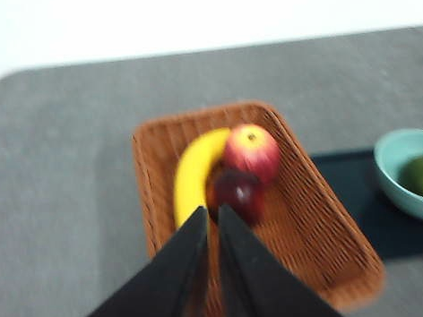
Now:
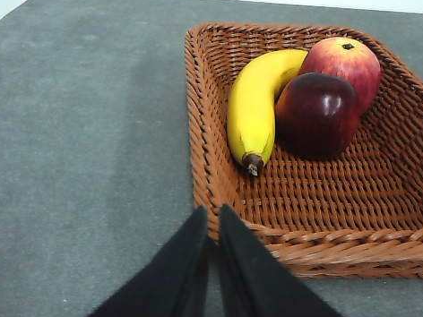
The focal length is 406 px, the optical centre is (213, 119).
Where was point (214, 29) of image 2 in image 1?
[154, 127]
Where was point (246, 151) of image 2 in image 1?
hidden
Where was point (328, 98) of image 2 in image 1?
[240, 189]
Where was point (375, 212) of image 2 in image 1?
hidden
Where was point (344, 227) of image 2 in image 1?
hidden
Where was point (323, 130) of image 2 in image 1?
[241, 214]
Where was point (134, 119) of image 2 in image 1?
[106, 217]
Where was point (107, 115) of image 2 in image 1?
[85, 218]
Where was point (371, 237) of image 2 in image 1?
hidden
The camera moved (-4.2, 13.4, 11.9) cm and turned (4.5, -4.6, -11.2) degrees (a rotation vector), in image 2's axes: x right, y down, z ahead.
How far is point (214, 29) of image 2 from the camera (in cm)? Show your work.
In image 1: (154, 127)
Lens distortion: small
With the camera's turn undone = (154, 127) rotated by (-4.5, 4.6, 11.2) degrees = (183, 150)
Disparity in y = 150 - 29 = 121 px
Pixels from centre = 150 - 119 = 31 px
Depth = (focal length * move down - pixels from centre * move ahead) / disparity = (406 * 13.4 - 31 * 11.9) / 121 = (5440.4 - 368.9) / 121 = 5071.5 / 121 = 41.9 cm
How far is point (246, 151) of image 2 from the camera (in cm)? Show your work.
In image 1: hidden, so can't triangulate
Depth by eye ≈ 28.8 cm
